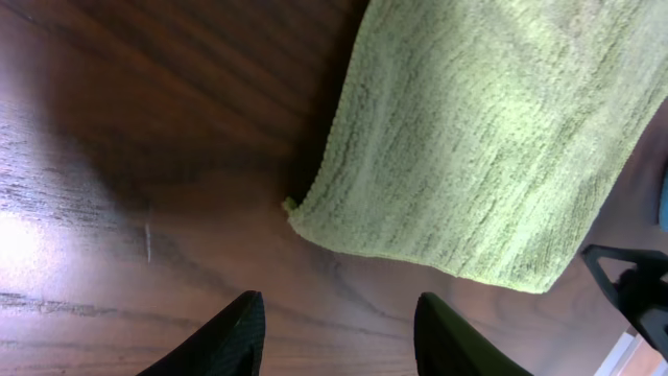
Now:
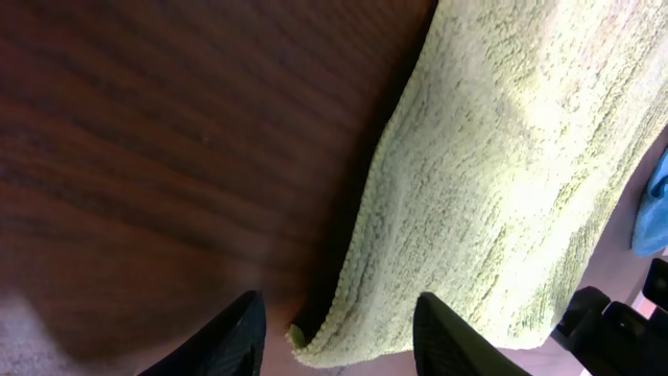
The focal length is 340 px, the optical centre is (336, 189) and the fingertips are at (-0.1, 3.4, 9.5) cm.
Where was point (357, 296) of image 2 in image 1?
[343, 159]
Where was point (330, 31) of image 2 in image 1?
out of view
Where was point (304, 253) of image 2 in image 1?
[299, 122]
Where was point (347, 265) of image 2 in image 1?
[333, 130]
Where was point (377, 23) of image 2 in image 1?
out of view
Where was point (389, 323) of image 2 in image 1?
[383, 222]
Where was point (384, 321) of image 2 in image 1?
[378, 218]
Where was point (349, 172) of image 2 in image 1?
[338, 50]
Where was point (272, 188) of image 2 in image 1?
[268, 50]
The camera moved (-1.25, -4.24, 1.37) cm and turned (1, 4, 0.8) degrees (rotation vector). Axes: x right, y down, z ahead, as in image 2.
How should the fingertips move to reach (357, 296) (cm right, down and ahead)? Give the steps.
Same point in image 1: (343, 159)
Lens distortion: small
With the camera's turn undone = (343, 159) rotated by (-1, -4, -0.8) degrees = (319, 165)
Parallax in y = 165 - 296 = -131 px
Pixels from centre = 165 - 189 = -24 px
Depth = (focal length * move down - pixels from centre * move ahead) / parallax = (340 * (-4.24) - (-24) * 1.37) / (-131) = (-1441.6 - (-32.88)) / (-131) = -1408.72 / (-131) = 10.8 cm
Right of the camera = (x - centre x) * depth / focal length = (357 - 336) * 10.8 / 340 = 0.7 cm
Down from the camera = (y - centre y) * depth / focal length = (296 - 189) * 10.8 / 340 = 3.4 cm
From the fingertips = (right, down, depth) - fingertips = (0.7, 3.4, 10.8) - (-0.1, 3.4, 9.5) = (0.8, 0.0, 1.3) cm
Is that point where the fingertips would close? maybe
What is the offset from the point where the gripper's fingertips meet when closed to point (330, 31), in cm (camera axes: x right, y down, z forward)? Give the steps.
Same point in image 1: out of view, so can't triangulate
Depth by eye: about 8.7 cm
Right of the camera = (x - centre x) * depth / focal length = (330 - 336) * 8.7 / 340 = -0.2 cm
Down from the camera = (y - centre y) * depth / focal length = (31 - 189) * 8.7 / 340 = -4.0 cm
From the fingertips = (right, down, depth) - fingertips = (-0.2, -4.0, 8.7) - (-0.1, 3.4, 9.5) = (-0.1, -7.4, -0.8) cm
Is that point where the fingertips would close? no
